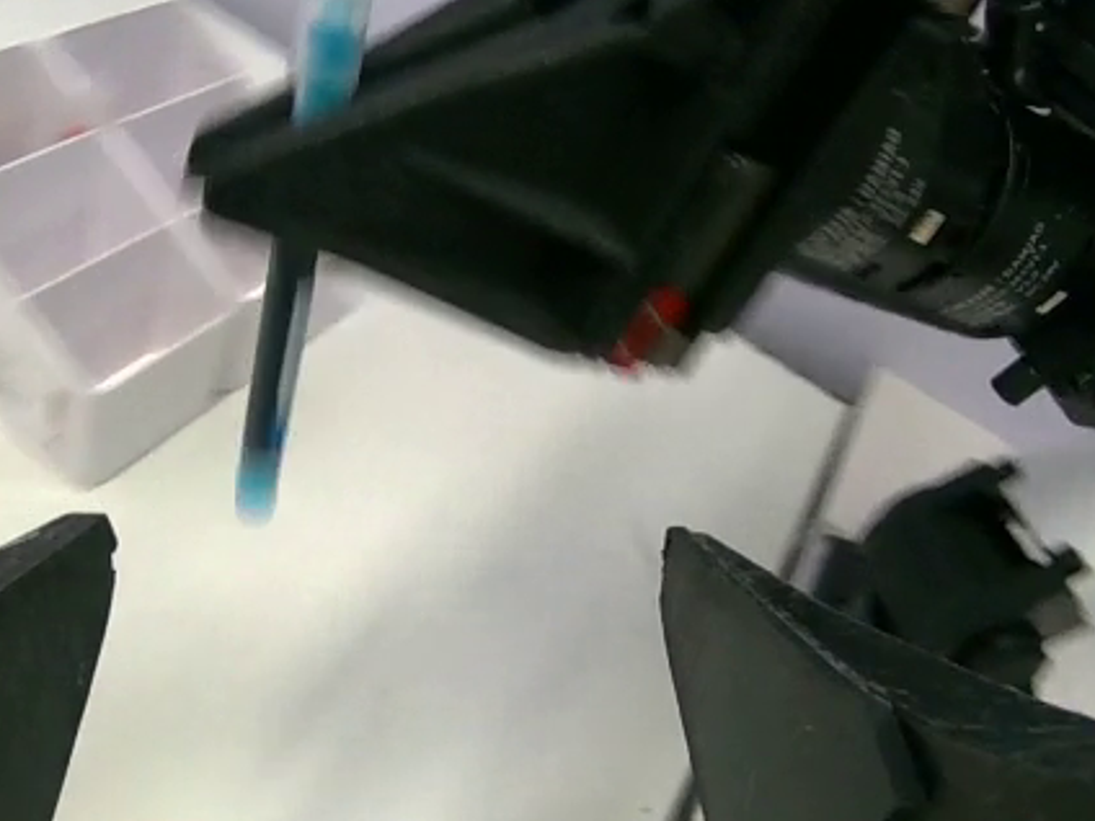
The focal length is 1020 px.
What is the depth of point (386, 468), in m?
0.545
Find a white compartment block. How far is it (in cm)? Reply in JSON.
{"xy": [96, 324], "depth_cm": 48.2}
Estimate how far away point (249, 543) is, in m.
0.488
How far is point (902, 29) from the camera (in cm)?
17.0
